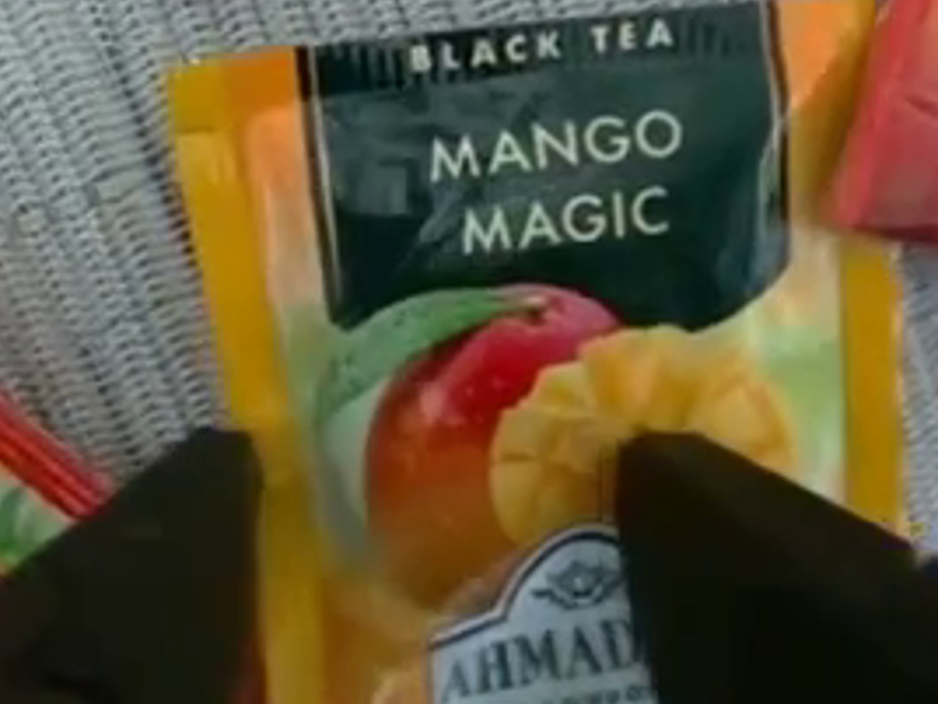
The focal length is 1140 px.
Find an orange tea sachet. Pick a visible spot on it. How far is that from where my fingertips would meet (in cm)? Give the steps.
Where the fingertips would meet: at (438, 457), depth ~ 10.9 cm
Orange tea sachet: at (526, 271), depth ~ 9.8 cm
Ahead = object depth - fingertip depth = 9.8 - 10.9 = -1.1 cm
Right of the fingertips ~ 0.7 cm
Down from the fingertips ~ -1.8 cm
Straight-line distance = sqrt(ahead**2 + right**2 + down**2) = sqrt((-1.1)**2 + 0.7**2 + (-1.8)**2) = 2.2 cm
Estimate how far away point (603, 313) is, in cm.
9.7
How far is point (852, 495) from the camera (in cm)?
10.3
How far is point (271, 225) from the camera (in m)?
0.096
